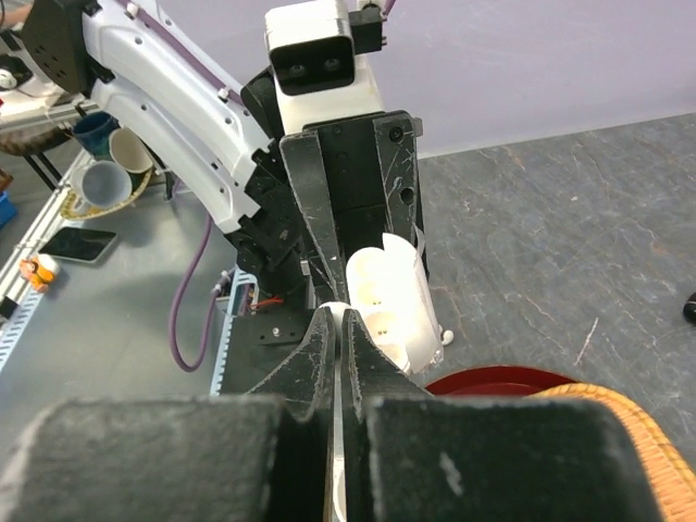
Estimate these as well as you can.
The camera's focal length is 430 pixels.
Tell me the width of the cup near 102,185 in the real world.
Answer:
Side to side, the width of the cup near 102,185 is about 8.7 centimetres.
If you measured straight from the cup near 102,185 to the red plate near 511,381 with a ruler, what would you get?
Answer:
The distance of the cup near 102,185 from the red plate near 511,381 is about 73.4 centimetres.
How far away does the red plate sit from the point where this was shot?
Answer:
Along the camera's viewing axis, the red plate is 44.7 centimetres out.
